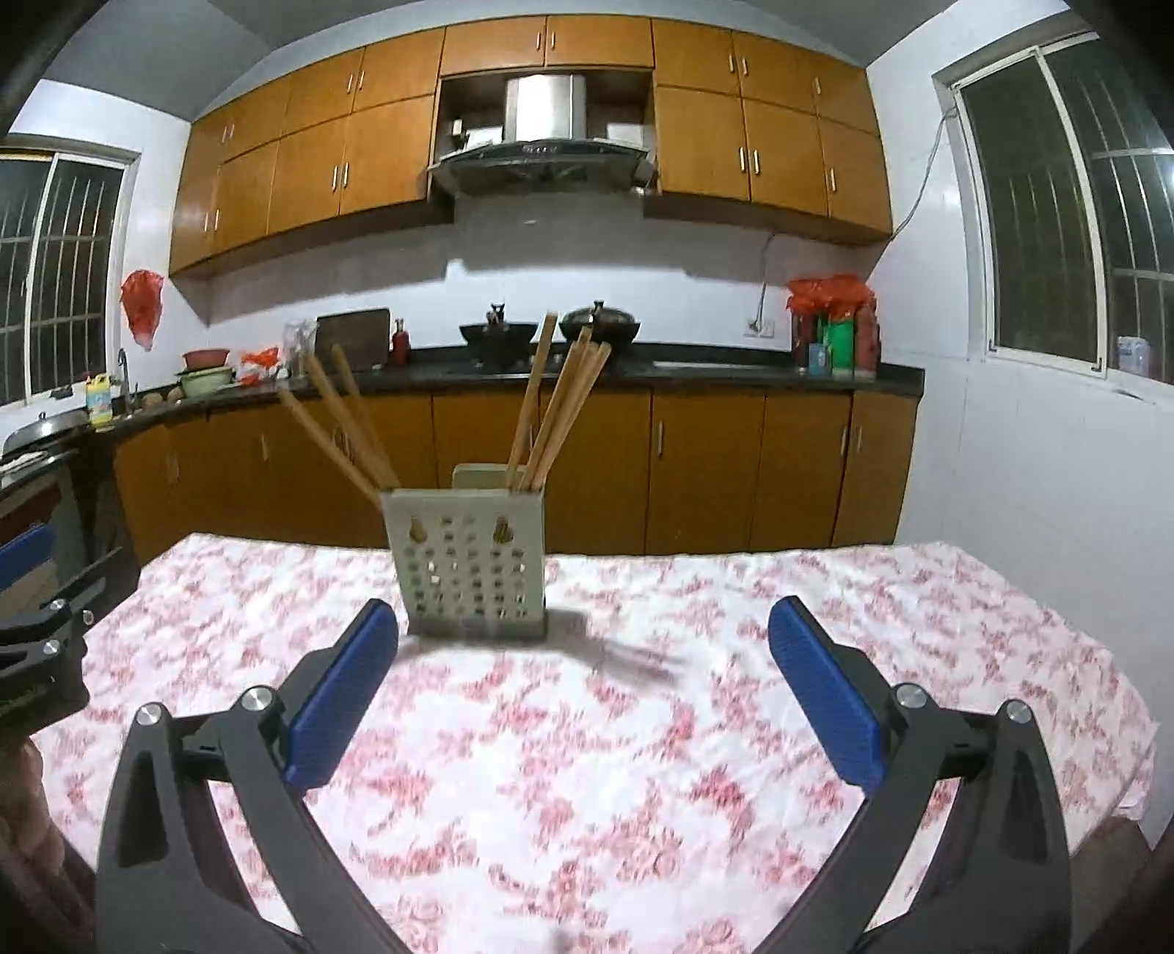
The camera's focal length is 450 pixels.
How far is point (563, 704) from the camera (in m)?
0.307
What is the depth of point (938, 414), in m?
1.384
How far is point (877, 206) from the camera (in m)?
1.438
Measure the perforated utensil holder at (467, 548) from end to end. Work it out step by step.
Physical size ≈ 15.5 cm
Opposite edges: (461, 465), (465, 638)
Apparent size = √((465 - 461)² + (638 - 465)²) = 173 px
